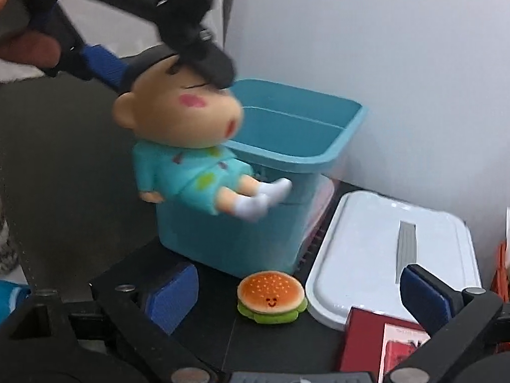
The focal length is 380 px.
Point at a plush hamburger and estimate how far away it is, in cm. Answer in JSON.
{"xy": [269, 297], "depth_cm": 27.4}
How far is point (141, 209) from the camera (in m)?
0.38
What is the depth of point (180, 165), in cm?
19.3
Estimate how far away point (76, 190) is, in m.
0.33
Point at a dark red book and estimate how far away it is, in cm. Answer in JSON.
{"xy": [377, 345], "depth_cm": 22.3}
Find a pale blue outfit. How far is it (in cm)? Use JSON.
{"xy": [191, 177], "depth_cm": 19.5}
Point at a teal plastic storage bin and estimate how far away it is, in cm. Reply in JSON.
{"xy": [274, 134], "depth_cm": 51.6}
